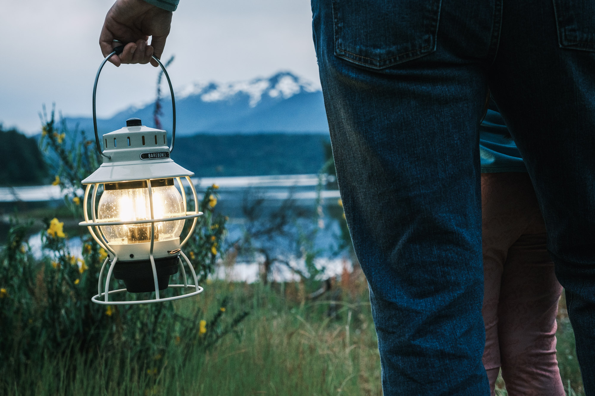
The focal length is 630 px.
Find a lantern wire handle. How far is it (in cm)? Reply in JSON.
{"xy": [98, 72], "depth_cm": 83.1}
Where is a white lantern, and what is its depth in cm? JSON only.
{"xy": [139, 210], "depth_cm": 82.1}
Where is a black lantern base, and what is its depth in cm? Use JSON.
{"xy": [144, 273], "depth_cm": 79.9}
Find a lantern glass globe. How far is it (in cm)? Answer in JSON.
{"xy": [140, 210], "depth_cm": 82.1}
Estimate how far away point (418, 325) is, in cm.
63.4
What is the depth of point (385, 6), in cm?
62.9
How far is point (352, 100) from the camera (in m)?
0.657
